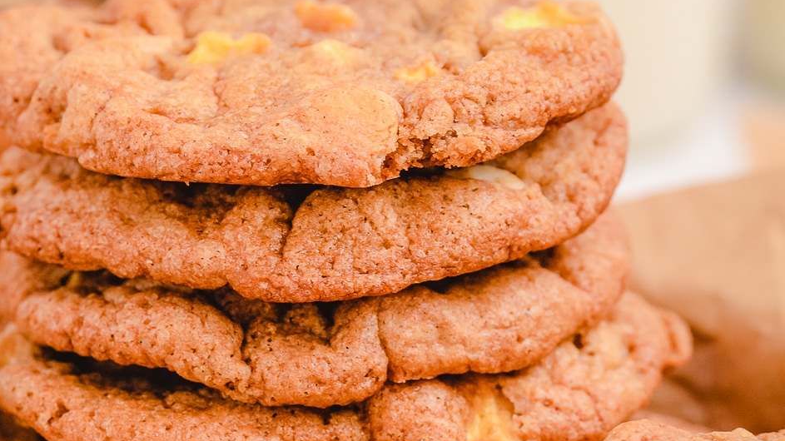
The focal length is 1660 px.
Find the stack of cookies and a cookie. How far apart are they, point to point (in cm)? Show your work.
Stack of cookies: at (269, 287), depth ≈ 17.8 cm
Cookie: at (344, 433), depth ≈ 18.4 cm
Offset across the image ≈ 1.8 cm
Depth offset = 18.4 - 17.8 = 0.6 cm
Total distance = sqrt(offset across the image^2 + depth offset^2) = sqrt(1.8^2 + 0.6^2) = 1.9 cm
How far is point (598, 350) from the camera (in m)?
0.198
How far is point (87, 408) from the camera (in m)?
0.187
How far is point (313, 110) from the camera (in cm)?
17.6
